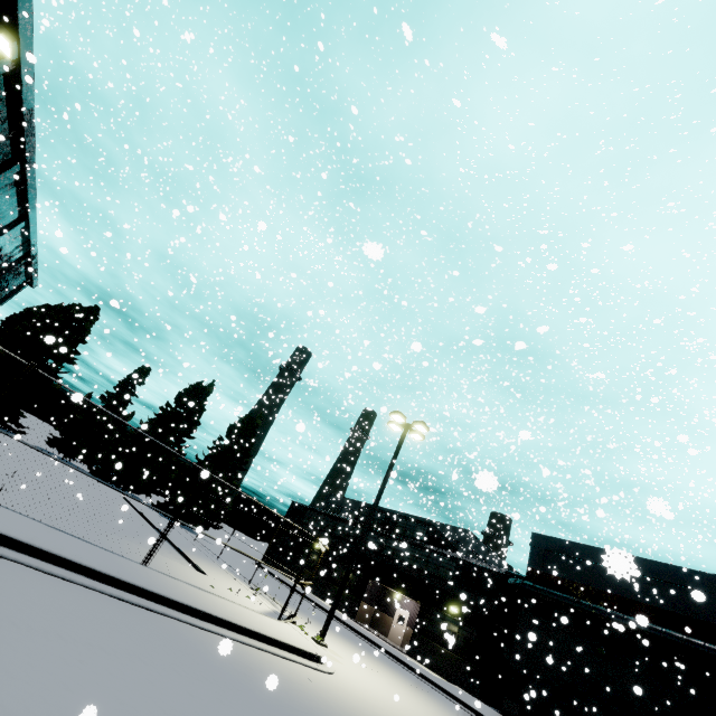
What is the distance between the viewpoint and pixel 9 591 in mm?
5652

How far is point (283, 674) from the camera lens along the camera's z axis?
8711mm

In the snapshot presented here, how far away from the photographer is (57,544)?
8.12 m

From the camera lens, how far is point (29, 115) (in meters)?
21.1

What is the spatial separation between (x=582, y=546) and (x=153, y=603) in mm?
26780

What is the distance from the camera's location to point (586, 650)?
69.8 feet

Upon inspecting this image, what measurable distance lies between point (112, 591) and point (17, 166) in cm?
3143

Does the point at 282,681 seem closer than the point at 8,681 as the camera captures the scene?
No

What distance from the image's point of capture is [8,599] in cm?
542

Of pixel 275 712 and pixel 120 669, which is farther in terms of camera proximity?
pixel 275 712

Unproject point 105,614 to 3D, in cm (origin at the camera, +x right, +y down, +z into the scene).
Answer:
(-470, 479, 668)

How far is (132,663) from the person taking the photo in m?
5.48

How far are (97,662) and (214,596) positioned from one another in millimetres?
7104

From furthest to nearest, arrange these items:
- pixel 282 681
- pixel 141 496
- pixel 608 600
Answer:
pixel 141 496 > pixel 608 600 > pixel 282 681

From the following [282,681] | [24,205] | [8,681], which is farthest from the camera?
[24,205]

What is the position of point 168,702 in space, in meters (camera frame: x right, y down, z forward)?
(-2.66, 4.82, 5.02)

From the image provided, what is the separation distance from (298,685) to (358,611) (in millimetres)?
27864

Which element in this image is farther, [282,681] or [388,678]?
[388,678]

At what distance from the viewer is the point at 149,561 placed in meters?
11.4

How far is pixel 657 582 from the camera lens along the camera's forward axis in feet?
69.7

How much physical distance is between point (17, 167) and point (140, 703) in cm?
3448

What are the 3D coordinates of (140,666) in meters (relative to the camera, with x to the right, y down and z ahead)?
(-3.36, 4.77, 5.54)

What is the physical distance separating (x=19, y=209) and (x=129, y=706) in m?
41.1
